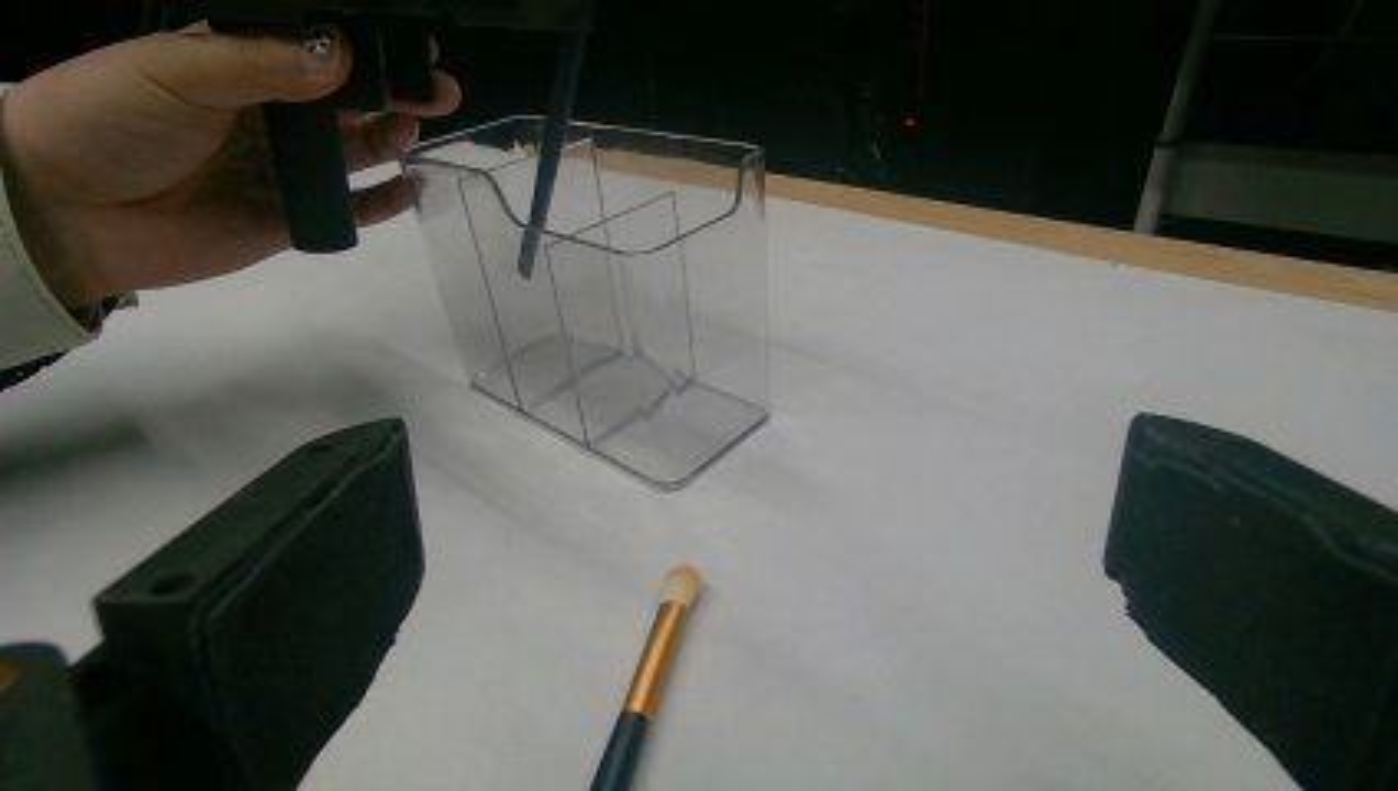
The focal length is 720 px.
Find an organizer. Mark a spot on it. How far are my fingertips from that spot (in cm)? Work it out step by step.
Where the fingertips would meet: pixel (754, 437), depth ≈ 11.2 cm
Organizer: pixel (608, 331), depth ≈ 21.8 cm
Ahead = object depth − fingertip depth = 21.8 − 11.2 = 10.6 cm
Right of the fingertips ≈ -3.6 cm
Down from the fingertips ≈ -2.6 cm
Distance = √(ahead² + right² + down²) = √(10.6² + (-3.6)² + (-2.6)²) = 11.5 cm
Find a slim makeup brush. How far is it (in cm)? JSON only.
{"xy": [680, 581], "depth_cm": 20.2}
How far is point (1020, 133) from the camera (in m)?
1.616
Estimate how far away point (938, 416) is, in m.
0.270
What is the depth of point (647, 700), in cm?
17.3
